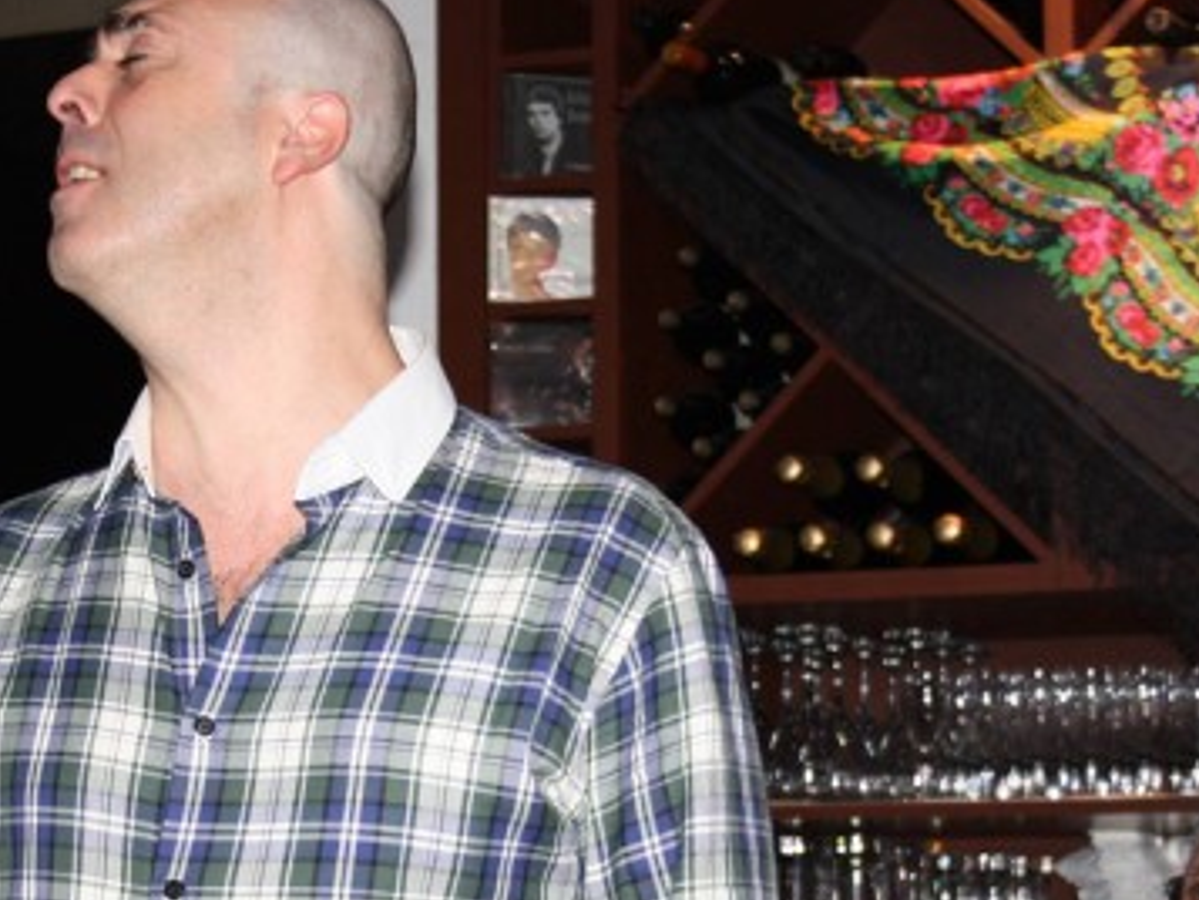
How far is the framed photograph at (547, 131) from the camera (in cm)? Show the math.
Endpoints: (547, 72), (547, 178)
True size ≈ 14.4 cm
Size in pixels = 178 - 72 = 106 px
Focal length ≈ 3120 px
Depth = focal length × true size / size in pixels = 3120 × 14.4 / 106 = 423.8 cm
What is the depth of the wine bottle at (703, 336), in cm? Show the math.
Endpoints: (660, 326), (748, 326)
True size ≈ 11.9 cm
Size in pixels = 748 - 660 = 88 px
Depth = focal length × true size / size in pixels = 3120 × 11.9 / 88 = 421.9 cm
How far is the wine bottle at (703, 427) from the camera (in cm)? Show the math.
Endpoints: (661, 395), (720, 455)
True size ≈ 11.2 cm
Size in pixels = √((720 - 661)² + (455 - 395)²) = 84 px
Depth = focal length × true size / size in pixels = 3120 × 11.2 / 84 = 416.0 cm
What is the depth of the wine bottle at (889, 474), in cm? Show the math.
Endpoints: (851, 471), (927, 471)
True size ≈ 9.8 cm
Size in pixels = 927 - 851 = 76 px
Depth = focal length × true size / size in pixels = 3120 × 9.8 / 76 = 402.3 cm
